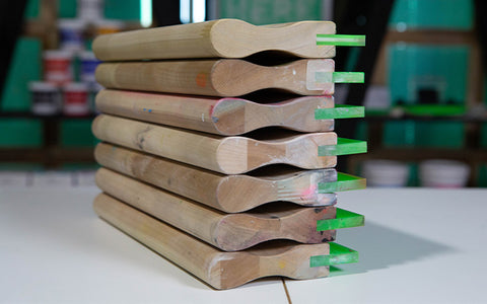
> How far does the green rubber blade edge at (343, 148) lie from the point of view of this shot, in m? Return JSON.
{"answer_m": 0.906}
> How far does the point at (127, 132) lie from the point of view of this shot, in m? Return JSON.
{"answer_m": 1.002}
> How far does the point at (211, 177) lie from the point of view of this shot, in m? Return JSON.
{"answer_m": 0.881}
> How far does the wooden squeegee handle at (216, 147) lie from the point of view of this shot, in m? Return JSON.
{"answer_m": 0.870}
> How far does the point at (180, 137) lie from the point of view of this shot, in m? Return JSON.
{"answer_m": 0.915}
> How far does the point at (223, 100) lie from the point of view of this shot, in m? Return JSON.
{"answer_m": 0.872}
